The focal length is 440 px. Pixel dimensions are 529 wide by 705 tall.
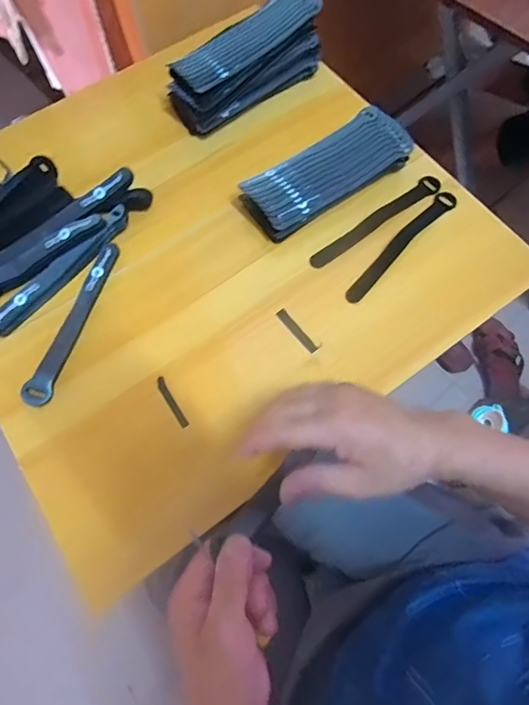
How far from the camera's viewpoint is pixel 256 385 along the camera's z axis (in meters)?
0.479

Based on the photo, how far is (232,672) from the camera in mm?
287

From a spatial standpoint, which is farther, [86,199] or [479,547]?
[86,199]

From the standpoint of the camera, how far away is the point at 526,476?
1.051 feet

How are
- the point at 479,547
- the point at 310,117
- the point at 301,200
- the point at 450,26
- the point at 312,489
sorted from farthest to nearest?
the point at 450,26 > the point at 310,117 > the point at 301,200 > the point at 479,547 > the point at 312,489

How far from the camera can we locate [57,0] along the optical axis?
2.136ft

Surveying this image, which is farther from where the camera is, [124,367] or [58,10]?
[58,10]

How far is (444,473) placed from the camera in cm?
31.7

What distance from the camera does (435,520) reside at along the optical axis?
18.09 inches

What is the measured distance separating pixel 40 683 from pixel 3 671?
7.4 centimetres

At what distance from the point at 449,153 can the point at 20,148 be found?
2.816 feet

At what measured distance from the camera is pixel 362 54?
100.6cm

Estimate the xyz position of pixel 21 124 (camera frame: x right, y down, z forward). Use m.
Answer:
(-0.445, -0.418, 0.799)

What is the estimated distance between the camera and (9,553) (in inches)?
35.93

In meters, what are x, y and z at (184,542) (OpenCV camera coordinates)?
(-0.078, 0.185, 0.425)

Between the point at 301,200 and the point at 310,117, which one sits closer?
the point at 301,200

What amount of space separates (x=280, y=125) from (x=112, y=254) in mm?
326

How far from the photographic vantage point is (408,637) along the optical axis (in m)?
0.344

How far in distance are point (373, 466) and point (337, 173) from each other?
359 mm

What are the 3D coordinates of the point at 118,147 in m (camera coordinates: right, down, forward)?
(-0.286, -0.402, 0.857)

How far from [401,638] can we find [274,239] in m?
0.414

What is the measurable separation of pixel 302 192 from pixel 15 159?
0.620m

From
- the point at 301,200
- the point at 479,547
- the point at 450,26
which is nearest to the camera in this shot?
the point at 479,547
